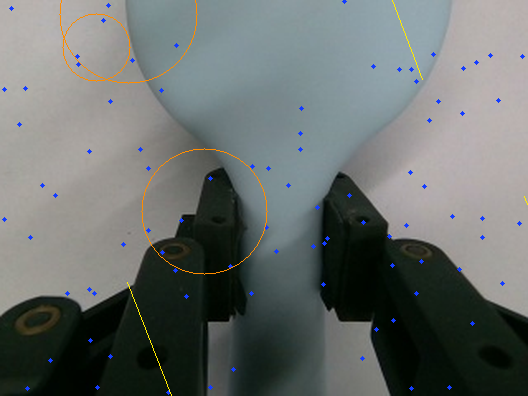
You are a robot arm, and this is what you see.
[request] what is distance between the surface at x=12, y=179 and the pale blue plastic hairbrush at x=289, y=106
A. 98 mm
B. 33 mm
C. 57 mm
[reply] A
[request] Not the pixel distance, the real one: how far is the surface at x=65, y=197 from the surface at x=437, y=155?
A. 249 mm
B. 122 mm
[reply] B
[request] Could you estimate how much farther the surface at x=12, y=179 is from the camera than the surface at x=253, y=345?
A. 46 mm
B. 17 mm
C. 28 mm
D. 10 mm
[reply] C
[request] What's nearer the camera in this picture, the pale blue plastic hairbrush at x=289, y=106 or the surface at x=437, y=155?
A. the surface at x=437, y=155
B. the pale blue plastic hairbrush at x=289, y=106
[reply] B
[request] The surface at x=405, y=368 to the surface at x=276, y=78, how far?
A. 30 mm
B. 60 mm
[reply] B
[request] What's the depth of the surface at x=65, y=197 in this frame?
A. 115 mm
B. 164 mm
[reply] A
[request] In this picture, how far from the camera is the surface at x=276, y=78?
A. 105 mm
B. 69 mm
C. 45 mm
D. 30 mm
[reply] B
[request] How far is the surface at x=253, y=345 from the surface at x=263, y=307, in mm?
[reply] 10 mm
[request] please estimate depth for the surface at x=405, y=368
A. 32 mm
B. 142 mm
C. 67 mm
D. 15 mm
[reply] C
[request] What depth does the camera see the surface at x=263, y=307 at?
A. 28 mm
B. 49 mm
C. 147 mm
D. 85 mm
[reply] D
